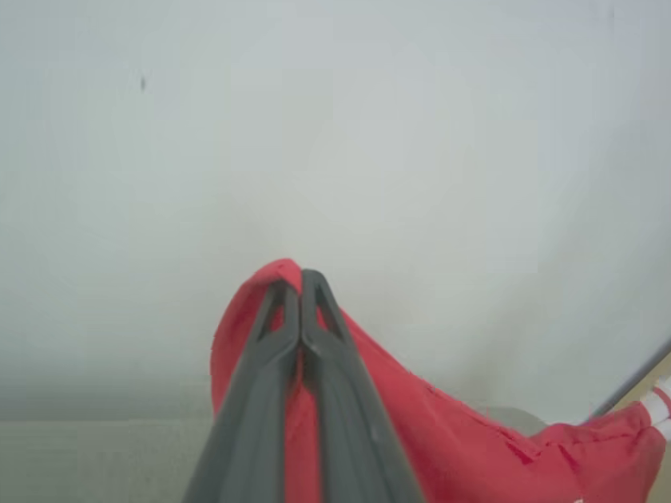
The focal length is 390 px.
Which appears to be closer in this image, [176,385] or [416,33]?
[416,33]

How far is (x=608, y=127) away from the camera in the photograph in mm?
603

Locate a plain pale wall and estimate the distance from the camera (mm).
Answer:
[169,165], 344 mm

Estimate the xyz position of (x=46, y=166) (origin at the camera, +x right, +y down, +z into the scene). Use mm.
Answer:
(-242, -73, 294)

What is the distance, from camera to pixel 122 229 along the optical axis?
350 millimetres

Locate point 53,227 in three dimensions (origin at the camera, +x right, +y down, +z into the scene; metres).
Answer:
(-0.256, -0.023, 0.318)

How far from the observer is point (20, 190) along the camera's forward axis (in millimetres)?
292

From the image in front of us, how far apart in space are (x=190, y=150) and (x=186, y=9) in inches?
4.42

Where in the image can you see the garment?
(490, 470)

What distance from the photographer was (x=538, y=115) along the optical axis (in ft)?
1.739

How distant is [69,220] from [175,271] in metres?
0.114

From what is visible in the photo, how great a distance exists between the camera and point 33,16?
25.0 centimetres

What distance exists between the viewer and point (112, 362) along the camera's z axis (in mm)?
414

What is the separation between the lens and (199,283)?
0.419 m

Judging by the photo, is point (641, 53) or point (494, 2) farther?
point (641, 53)

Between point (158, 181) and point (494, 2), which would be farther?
point (494, 2)

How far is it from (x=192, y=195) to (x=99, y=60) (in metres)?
0.135

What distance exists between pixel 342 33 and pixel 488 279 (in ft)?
1.515

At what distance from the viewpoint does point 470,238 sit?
0.595 meters
